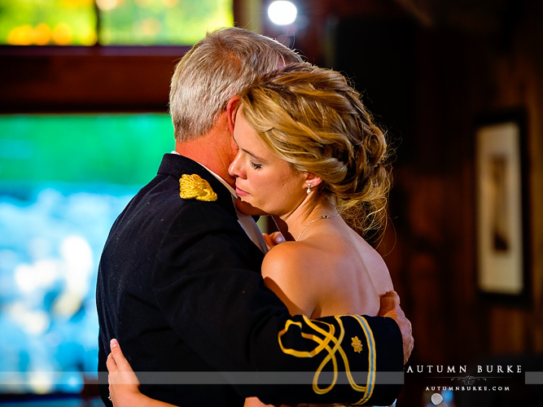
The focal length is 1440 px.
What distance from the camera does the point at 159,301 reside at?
254 cm

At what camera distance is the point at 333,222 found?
2.97 metres

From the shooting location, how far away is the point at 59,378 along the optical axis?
9544mm

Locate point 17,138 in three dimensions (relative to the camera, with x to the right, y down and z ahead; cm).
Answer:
(-168, -43, 951)

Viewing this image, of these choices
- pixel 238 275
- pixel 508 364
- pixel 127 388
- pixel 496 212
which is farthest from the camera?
pixel 496 212

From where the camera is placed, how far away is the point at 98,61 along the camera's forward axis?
369 inches

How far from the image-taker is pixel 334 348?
2462mm

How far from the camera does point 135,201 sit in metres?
3.05

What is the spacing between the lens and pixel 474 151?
924 centimetres

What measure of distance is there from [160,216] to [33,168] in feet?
23.0

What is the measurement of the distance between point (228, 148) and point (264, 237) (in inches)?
26.1

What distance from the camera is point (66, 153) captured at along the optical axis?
9529 millimetres

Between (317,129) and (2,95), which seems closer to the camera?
(317,129)

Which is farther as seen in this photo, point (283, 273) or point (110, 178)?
point (110, 178)

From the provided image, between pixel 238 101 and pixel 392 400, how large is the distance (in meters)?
0.68

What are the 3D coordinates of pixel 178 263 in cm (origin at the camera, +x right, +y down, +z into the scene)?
(-16, 10, 249)

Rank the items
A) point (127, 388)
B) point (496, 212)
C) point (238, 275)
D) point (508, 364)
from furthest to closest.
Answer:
point (496, 212) > point (508, 364) > point (127, 388) > point (238, 275)

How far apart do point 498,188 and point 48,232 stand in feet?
9.84

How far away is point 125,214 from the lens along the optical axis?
3052 millimetres

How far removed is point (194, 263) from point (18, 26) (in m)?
7.34

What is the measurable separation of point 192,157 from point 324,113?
19.2 inches

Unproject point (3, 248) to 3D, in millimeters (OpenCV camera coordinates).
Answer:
(-1767, 298, 9487)

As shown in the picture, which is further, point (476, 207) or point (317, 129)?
point (476, 207)
